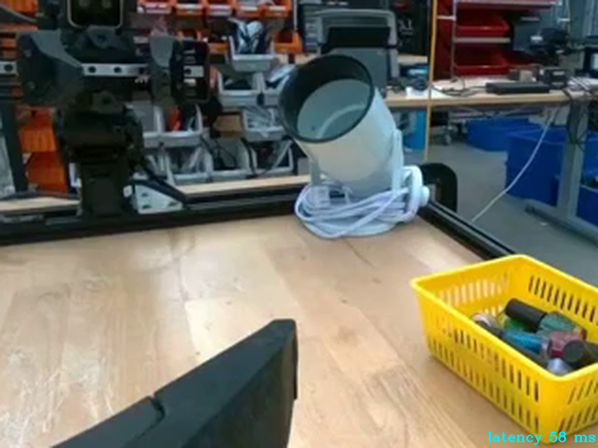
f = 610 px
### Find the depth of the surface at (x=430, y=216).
713 mm

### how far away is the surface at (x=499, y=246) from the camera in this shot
612 mm

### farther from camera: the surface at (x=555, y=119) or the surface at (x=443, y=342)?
The surface at (x=555, y=119)

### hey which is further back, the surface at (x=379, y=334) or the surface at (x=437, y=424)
The surface at (x=379, y=334)

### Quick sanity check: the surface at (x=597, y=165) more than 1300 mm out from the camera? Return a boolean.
True

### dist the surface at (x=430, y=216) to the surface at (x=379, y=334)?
276 mm

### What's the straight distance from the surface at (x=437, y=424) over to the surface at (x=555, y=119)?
3090 mm

